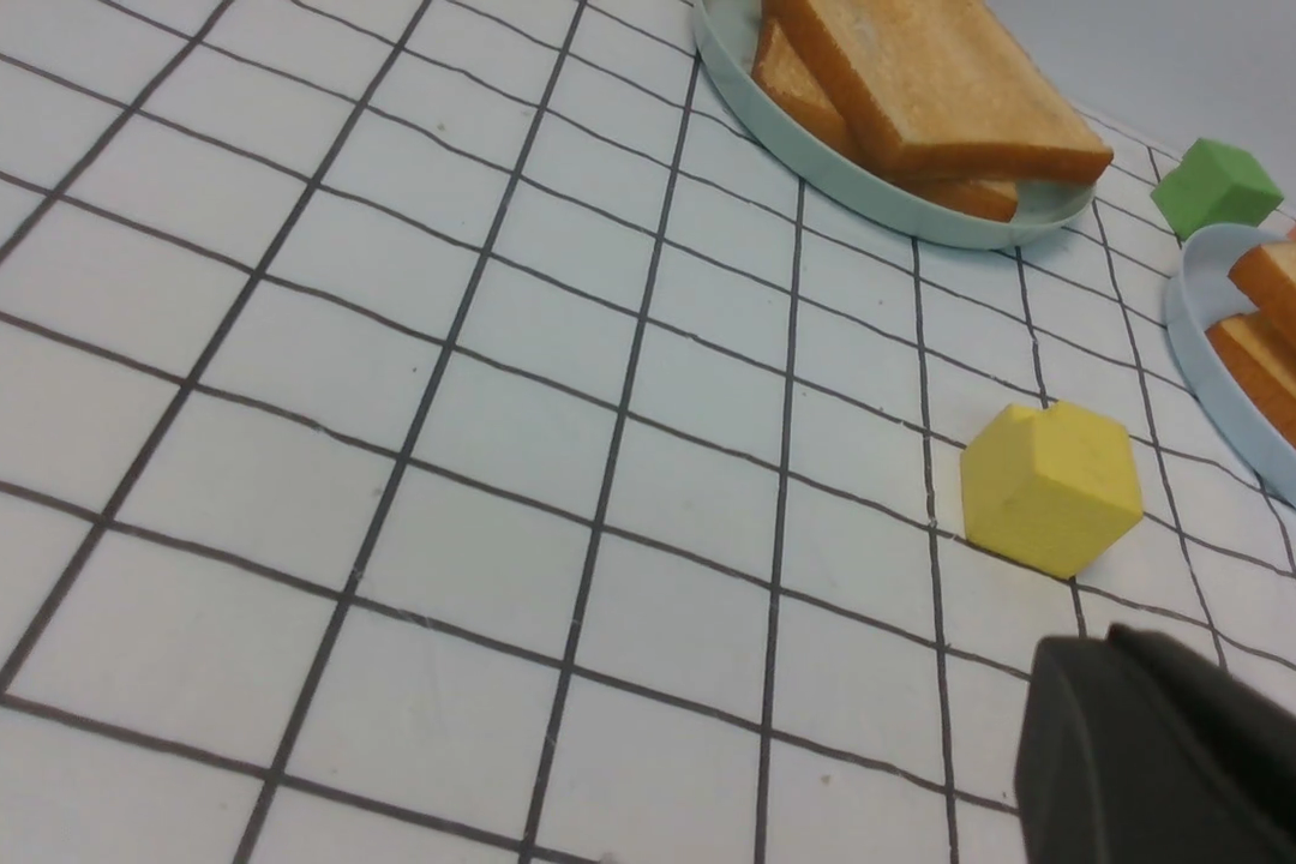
How wide must the gripper open to fit around the yellow cube (cm)? Leave out the unit.

4.8

Give me the depth of the yellow cube. (in cm) Leave out the unit.

28.9

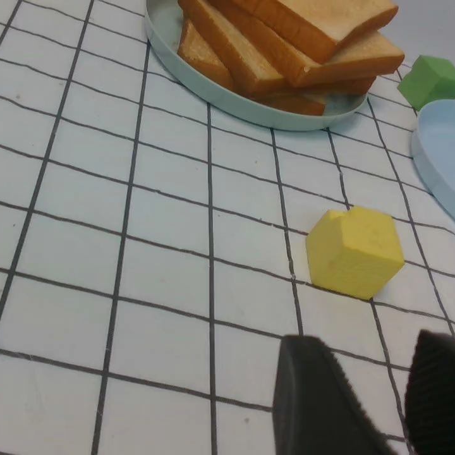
Give me the depth of the yellow cube. (in cm) Leave out the unit.

28.8

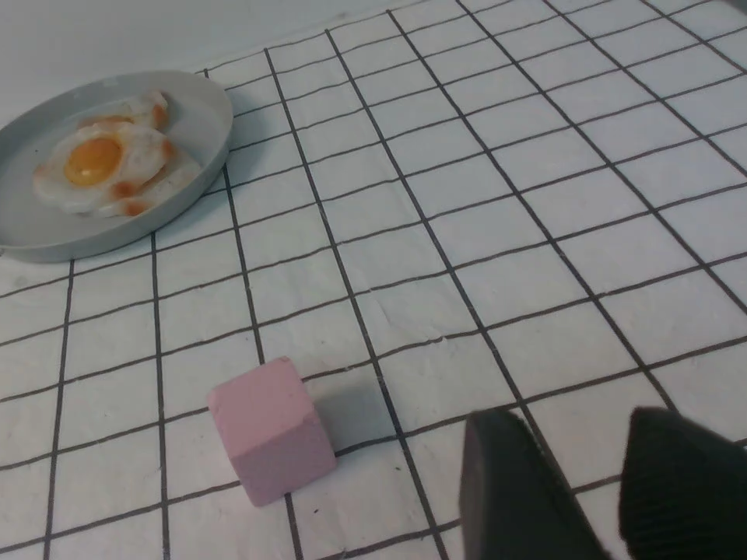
Give me the depth of the pink cube. (in cm) Leave out the unit.

24.5

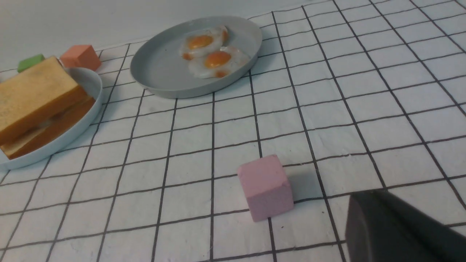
Give me the depth of the pink cube. (in cm) Leave out the unit.

24.6

